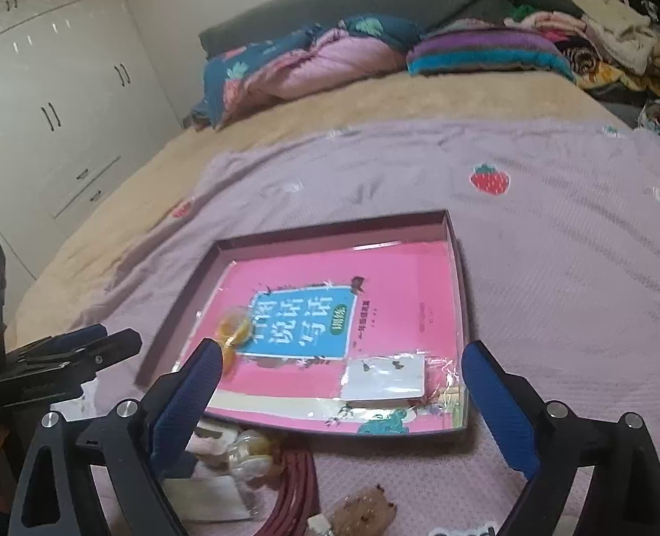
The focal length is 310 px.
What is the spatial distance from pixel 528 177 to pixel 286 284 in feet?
1.166

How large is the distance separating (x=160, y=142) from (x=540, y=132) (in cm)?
282.8

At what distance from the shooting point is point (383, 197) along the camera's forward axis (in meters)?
0.425

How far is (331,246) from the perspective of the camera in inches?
14.63

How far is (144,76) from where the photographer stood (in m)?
2.043

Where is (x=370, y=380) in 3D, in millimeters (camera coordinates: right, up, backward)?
(31, -87, -230)

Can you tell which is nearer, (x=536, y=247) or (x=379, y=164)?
(x=536, y=247)

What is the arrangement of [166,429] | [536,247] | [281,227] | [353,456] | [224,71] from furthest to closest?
[224,71] → [281,227] → [536,247] → [353,456] → [166,429]

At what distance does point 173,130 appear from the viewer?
8.074 feet

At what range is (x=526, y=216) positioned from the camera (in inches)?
12.22

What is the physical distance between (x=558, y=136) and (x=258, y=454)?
24.85 inches

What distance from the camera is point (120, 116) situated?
1.912 metres

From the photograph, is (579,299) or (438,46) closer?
(579,299)

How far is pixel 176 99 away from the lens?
2.341 meters

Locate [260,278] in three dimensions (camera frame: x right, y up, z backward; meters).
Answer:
(-0.086, -0.013, -0.380)

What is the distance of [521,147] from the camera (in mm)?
416

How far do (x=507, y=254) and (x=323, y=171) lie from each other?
1.153ft
